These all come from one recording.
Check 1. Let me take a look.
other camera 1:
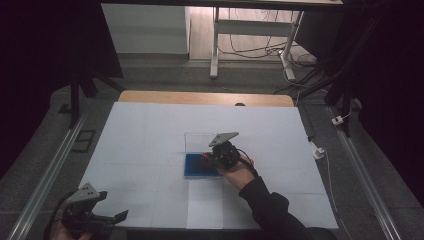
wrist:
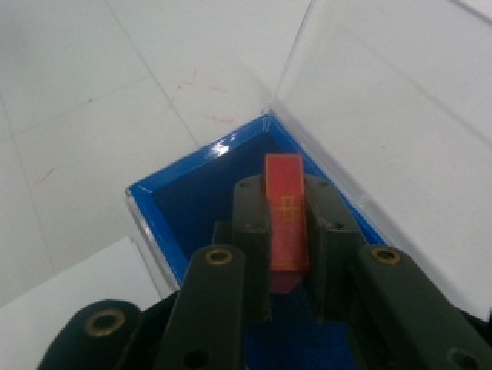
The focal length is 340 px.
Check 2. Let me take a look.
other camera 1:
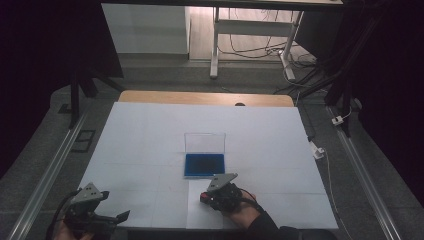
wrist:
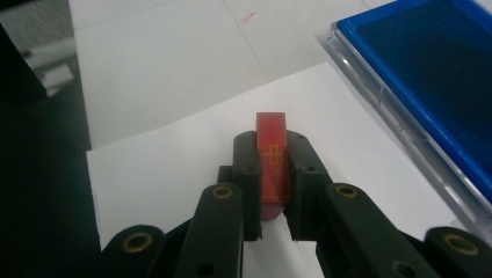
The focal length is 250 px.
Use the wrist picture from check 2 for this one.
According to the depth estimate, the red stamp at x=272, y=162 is 9.0 centimeters from the camera.
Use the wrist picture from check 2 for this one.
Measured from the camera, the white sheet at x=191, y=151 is 13.4 centimeters away.
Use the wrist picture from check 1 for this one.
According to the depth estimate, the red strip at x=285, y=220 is 9.1 centimeters from the camera.
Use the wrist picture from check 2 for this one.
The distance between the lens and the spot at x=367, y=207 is 6.4 centimeters.
